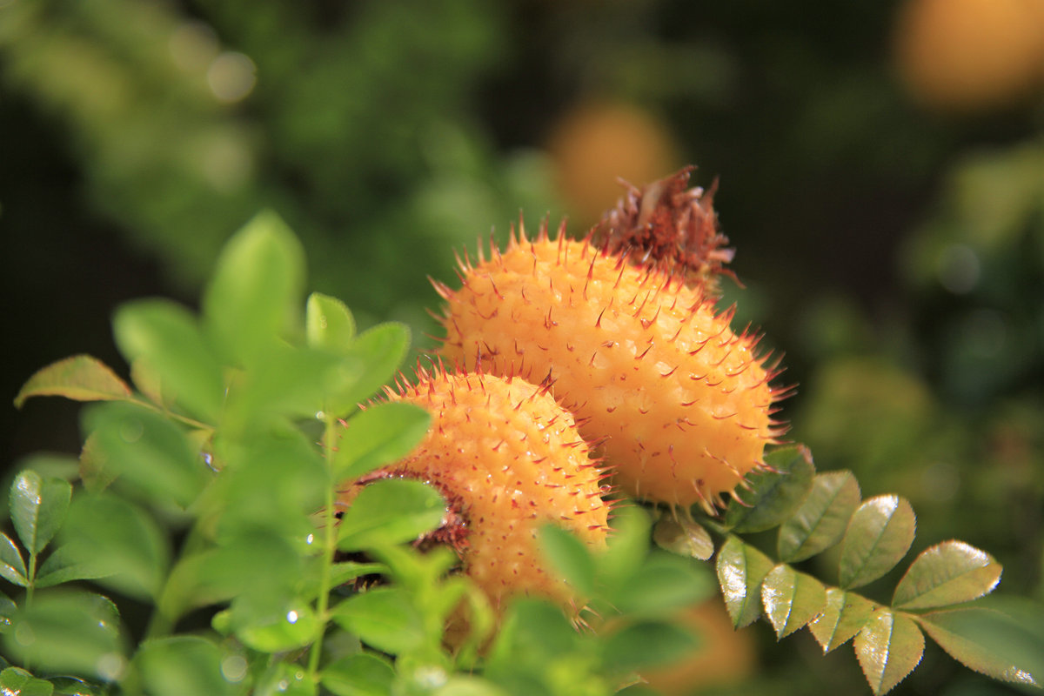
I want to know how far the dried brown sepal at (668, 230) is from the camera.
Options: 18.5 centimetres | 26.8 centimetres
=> 18.5 centimetres
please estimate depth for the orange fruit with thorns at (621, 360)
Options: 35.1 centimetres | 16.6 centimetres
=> 16.6 centimetres
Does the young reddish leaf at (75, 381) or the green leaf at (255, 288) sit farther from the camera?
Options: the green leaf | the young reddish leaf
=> the young reddish leaf
